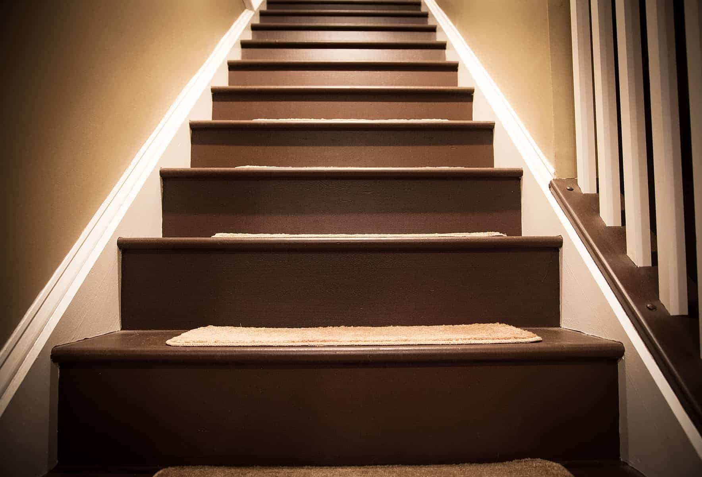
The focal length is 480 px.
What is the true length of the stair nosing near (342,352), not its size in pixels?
approx. 95.0 cm

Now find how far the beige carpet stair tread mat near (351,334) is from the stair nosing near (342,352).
approx. 9.2 cm

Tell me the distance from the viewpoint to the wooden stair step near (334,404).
approx. 80.6 cm

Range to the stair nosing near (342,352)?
approx. 80.1 cm

